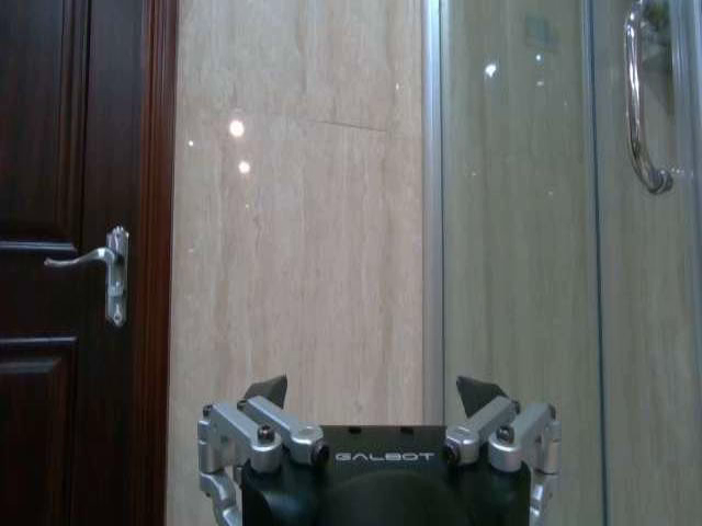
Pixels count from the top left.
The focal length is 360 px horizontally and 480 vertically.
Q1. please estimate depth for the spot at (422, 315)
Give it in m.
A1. 0.793 metres

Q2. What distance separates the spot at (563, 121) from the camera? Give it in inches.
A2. 19.3 inches

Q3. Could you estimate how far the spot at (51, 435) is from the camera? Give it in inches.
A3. 27.3 inches

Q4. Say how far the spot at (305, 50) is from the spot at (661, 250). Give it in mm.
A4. 662 millimetres

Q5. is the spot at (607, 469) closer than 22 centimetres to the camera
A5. no

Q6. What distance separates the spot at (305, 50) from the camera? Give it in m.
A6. 0.759 metres

